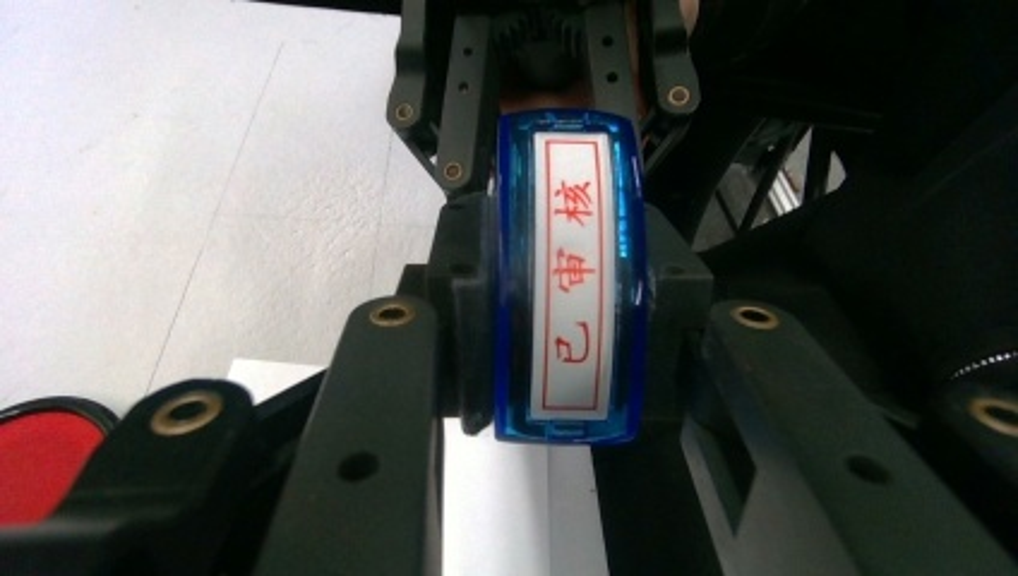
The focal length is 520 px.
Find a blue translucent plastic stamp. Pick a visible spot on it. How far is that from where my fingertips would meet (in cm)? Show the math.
Where the fingertips would meet: at (531, 265), depth ≈ 10.8 cm
Blue translucent plastic stamp: at (570, 270), depth ≈ 8.5 cm
Forward = object depth - fingertip depth = 8.5 - 10.8 = -2.3 cm
Right of the fingertips ≈ 0.5 cm
Down from the fingertips ≈ 0.2 cm
Straight-line distance = sqrt(forward^2 + right^2 + down^2) = sqrt((-2.3)^2 + 0.5^2 + 0.2^2) = 2.4 cm
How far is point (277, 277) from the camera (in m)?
0.275
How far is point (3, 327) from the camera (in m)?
0.237
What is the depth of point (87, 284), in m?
0.256
